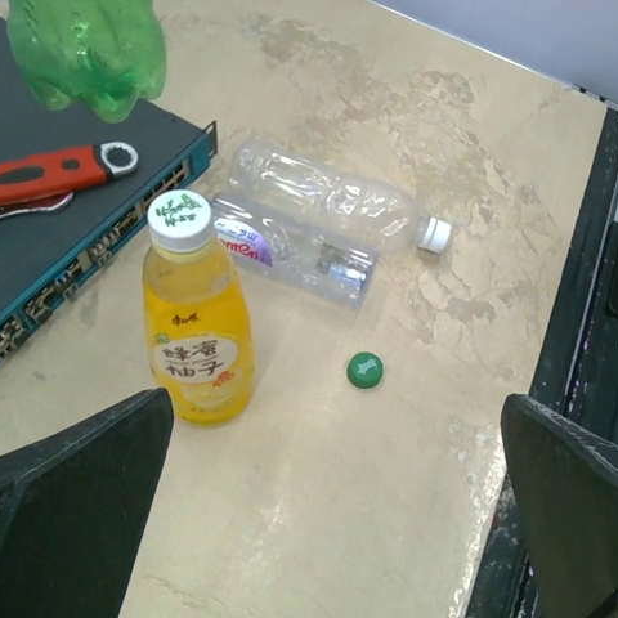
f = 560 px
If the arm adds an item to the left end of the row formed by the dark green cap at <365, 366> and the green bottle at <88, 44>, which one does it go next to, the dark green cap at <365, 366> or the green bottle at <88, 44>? the green bottle
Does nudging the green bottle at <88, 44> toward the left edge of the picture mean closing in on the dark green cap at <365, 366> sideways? no
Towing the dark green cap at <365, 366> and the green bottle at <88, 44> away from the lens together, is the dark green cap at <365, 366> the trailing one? no
